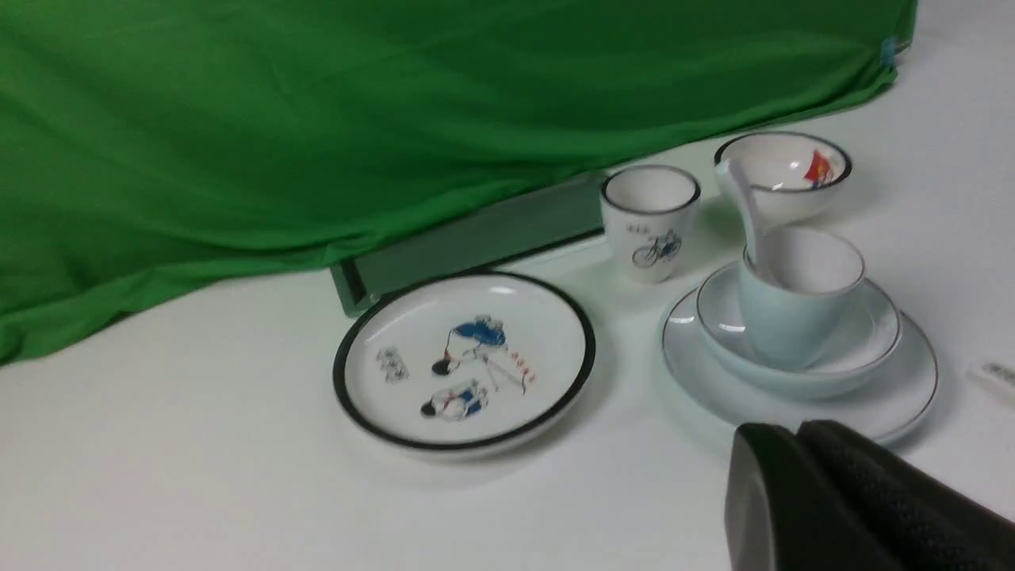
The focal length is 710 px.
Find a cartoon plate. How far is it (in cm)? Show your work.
Location: (466, 355)
Endpoints: (336, 393), (593, 338)
Size in pixels = sqrt((593 - 336)^2 + (393 - 338)^2) = 263 px
Real size ≈ 18.4 cm
Distance = focal length * real size / size in pixels = 710 * 18.4 / 263 = 49.7 cm
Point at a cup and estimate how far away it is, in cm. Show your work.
Location: (650, 195)
Endpoints: (629, 277), (657, 165)
Size in pixels = sqrt((657 - 629)^2 + (277 - 165)^2) = 115 px
Real size ≈ 9.4 cm
Distance = focal length * real size / size in pixels = 710 * 9.4 / 115 = 58.0 cm
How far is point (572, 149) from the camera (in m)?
0.732
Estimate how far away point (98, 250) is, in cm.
61.5
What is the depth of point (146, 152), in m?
0.592
